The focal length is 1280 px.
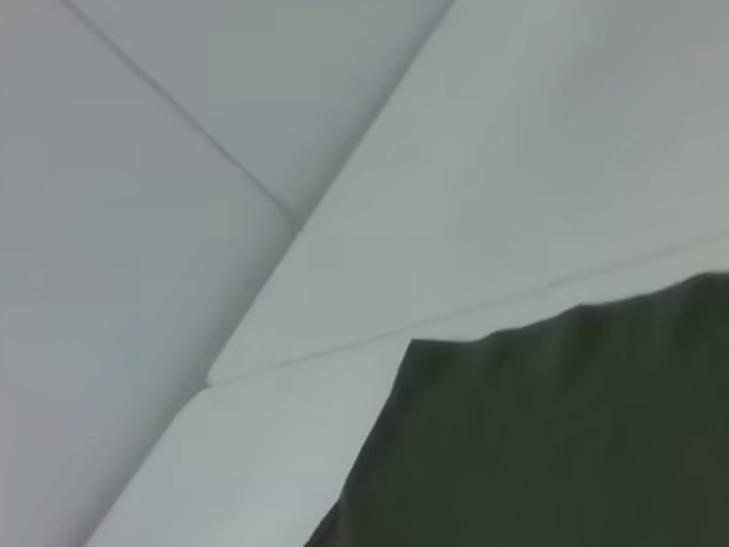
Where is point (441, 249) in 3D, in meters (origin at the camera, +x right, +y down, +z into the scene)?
(0.048, -0.015, 0.803)

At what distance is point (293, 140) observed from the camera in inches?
44.94

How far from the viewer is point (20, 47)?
103.0cm

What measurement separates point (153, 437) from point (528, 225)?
0.412m

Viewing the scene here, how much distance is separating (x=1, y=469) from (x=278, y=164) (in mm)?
360

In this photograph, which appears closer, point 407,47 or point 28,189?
point 28,189

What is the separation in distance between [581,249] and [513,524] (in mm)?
188

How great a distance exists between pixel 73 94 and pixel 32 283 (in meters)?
0.164

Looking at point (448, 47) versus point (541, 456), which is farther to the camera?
point (448, 47)

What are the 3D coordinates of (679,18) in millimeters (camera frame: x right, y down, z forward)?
(187, -153, 784)

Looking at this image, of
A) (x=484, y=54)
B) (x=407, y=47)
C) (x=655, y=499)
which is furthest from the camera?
(x=407, y=47)

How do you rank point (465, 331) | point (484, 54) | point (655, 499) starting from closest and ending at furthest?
point (655, 499) < point (465, 331) < point (484, 54)

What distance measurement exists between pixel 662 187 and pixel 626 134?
83 mm

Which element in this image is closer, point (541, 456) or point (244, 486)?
point (541, 456)

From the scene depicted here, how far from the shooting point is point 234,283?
1085 millimetres

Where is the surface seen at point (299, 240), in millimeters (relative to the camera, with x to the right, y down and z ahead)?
(-53, -27, 1048)

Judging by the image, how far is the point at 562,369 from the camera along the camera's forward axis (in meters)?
0.589

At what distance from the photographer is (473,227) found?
2.597 feet

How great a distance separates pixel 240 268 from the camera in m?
1.091

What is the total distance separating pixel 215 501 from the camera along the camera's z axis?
2.600ft

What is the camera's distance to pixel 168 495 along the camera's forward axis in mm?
865

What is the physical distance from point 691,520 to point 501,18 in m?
0.655

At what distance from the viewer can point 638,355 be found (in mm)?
553
